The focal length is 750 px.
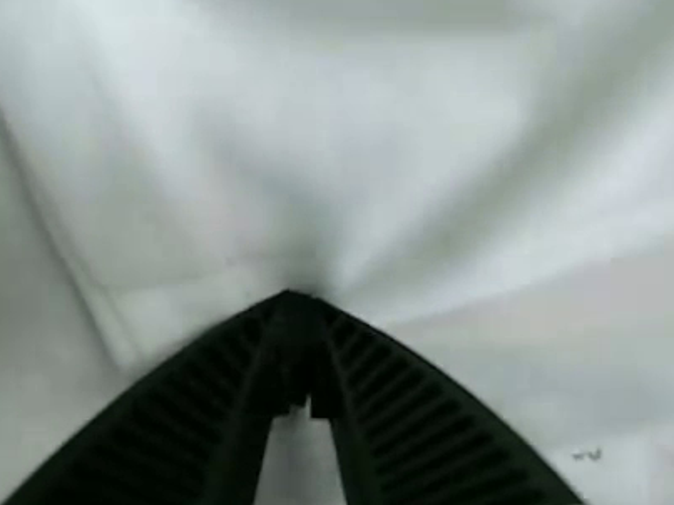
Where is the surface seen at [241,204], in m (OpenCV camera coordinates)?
(-0.016, -0.008, 0.127)

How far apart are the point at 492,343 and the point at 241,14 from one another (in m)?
0.077

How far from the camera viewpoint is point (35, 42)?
108 mm

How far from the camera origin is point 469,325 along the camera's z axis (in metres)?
0.145

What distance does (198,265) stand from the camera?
0.129m

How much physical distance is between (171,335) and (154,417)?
0.099 feet

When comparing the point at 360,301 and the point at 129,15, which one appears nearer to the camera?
the point at 129,15

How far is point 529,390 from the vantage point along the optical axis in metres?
0.149

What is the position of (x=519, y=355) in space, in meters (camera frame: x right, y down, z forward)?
(0.035, 0.020, 0.147)

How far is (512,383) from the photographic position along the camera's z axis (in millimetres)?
149

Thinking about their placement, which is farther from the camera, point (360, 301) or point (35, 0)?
point (360, 301)

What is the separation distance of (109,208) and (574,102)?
79 mm

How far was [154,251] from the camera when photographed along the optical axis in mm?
125

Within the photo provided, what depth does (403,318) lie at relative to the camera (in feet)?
0.472

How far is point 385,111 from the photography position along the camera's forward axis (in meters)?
0.124

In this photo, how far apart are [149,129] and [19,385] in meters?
0.049

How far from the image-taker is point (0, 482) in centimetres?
13.6

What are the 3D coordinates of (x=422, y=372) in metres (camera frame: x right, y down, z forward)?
(0.012, 0.017, 0.110)

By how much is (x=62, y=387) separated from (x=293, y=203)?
4.9 cm

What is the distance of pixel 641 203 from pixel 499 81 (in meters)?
0.036
